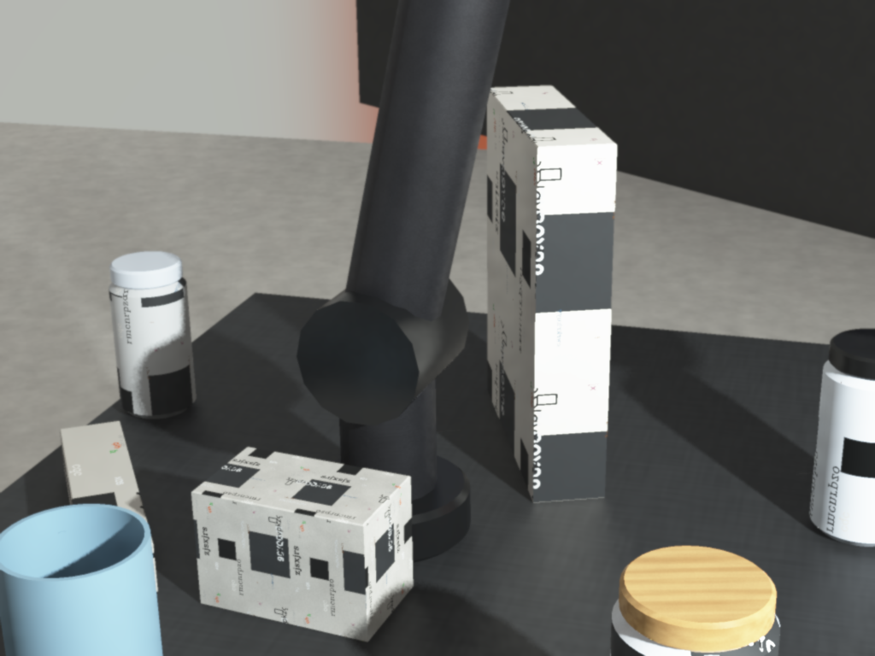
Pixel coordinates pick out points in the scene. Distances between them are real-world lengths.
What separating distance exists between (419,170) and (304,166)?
4360 mm

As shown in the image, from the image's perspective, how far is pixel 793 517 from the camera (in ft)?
3.123

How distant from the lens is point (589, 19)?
4920 millimetres

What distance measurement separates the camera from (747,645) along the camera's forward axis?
23.47 inches

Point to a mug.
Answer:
[82,602]

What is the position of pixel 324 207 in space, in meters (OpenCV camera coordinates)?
(-0.379, -0.405, 4.584)

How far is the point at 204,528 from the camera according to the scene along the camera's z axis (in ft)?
2.740

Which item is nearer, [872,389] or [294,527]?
[294,527]

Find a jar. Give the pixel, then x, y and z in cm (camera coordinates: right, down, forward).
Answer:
(152, 334), at (-22.6, 0.5, 108.8)

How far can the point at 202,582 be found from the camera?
0.851 m

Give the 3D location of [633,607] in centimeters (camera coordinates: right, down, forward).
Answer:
(8.7, 12.4, 60.5)

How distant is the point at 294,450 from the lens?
1.062 m

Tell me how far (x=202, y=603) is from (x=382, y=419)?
0.526ft

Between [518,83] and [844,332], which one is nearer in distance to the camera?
[844,332]

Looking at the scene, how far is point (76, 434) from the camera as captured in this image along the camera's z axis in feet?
3.313

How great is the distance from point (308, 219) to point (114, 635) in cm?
375.7

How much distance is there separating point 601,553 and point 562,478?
79 mm

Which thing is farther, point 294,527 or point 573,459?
point 573,459

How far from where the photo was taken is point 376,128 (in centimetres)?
82.7
